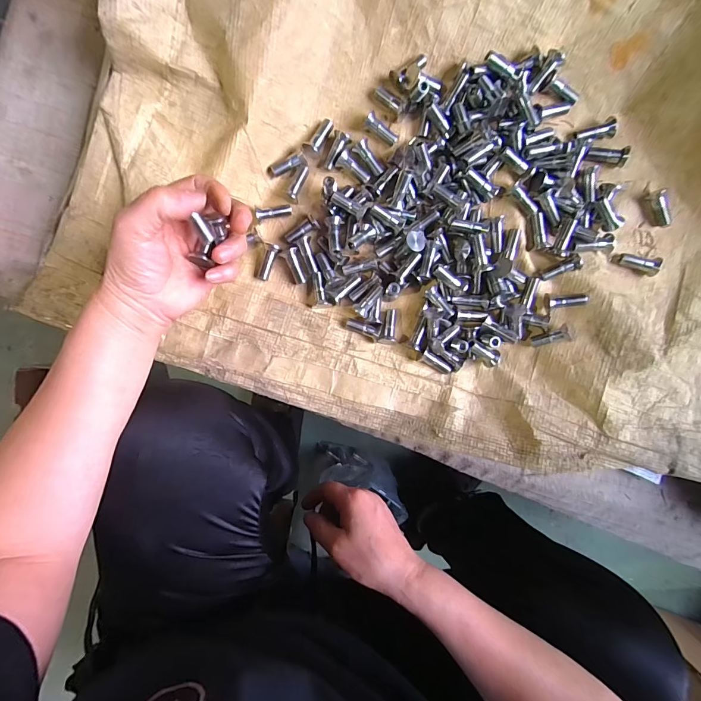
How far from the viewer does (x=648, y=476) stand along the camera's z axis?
379 mm

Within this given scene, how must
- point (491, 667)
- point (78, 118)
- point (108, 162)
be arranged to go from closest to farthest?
point (491, 667), point (108, 162), point (78, 118)

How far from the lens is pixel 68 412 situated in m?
0.246

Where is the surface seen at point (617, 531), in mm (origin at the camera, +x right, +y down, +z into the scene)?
(305, 206, 420)

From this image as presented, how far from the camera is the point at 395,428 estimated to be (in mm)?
370

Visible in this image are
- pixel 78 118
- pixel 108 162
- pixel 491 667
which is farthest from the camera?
pixel 78 118

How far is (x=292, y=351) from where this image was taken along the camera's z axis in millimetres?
362

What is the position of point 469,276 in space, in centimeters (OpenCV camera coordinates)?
(11.5, -7.2, 35.8)

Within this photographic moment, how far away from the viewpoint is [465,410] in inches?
14.34

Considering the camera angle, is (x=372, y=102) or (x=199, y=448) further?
(x=372, y=102)

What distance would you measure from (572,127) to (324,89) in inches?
9.85

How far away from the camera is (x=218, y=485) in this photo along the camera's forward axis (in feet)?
1.011

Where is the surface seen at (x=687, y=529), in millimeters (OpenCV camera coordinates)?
(360, 191, 394)

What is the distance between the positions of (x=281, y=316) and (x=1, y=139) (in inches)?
12.73

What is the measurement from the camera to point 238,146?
33.1 cm

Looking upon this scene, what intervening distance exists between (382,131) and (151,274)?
0.257m

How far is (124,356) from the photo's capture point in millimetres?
263

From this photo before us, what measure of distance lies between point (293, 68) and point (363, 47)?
0.242 ft

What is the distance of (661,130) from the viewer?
1.169ft

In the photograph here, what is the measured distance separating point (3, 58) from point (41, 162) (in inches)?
3.96

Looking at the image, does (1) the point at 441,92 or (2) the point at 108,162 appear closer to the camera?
(2) the point at 108,162

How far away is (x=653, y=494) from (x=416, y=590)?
0.946 ft

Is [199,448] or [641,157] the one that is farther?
[641,157]
